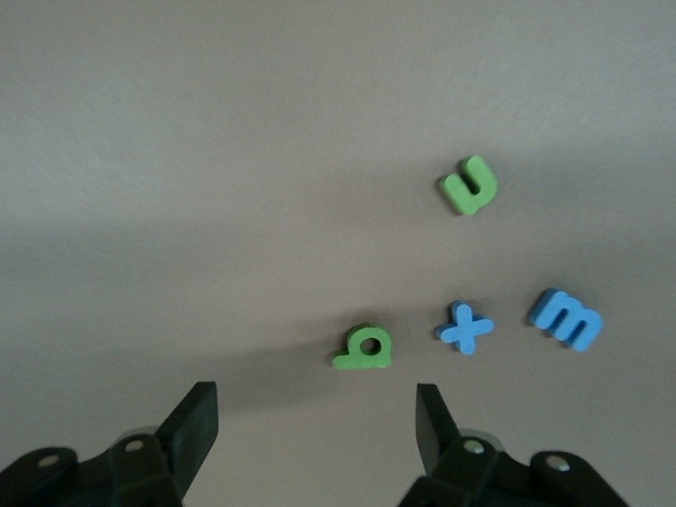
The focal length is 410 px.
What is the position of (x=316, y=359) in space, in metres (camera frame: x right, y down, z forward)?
(-0.014, 0.057, 0.231)

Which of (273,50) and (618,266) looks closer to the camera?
(273,50)

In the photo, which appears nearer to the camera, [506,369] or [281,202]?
[281,202]

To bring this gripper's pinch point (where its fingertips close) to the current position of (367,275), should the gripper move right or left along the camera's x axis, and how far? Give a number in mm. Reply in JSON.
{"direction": "right", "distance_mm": 24}

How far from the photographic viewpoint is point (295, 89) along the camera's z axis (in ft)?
0.660

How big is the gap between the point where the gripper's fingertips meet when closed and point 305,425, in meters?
0.083

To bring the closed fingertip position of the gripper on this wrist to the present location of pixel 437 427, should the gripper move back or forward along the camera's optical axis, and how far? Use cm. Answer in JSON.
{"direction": "back", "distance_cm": 4.3}

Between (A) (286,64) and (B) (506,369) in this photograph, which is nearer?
(A) (286,64)

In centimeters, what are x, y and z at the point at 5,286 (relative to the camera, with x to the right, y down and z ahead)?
(-17.6, 1.5, 21.2)

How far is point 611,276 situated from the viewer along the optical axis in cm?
23.1

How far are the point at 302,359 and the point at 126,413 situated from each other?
10.5 centimetres

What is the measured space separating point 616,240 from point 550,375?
0.086 m

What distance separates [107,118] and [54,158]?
0.110 ft

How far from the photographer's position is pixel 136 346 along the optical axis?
0.223 metres

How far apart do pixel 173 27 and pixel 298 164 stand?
86 mm

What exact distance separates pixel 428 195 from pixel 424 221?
0.014 metres

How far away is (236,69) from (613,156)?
201 millimetres

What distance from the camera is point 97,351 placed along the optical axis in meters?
0.222

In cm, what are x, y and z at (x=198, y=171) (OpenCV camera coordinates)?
(-7.2, -4.4, 20.7)

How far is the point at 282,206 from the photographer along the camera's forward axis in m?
0.213

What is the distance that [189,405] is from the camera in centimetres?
13.4

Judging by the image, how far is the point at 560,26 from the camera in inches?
7.96

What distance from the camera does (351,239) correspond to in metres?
0.218

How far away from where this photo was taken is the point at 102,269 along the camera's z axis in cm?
21.4

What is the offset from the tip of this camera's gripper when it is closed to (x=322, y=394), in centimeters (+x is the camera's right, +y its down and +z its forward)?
(0.0, 1.6, 7.1)
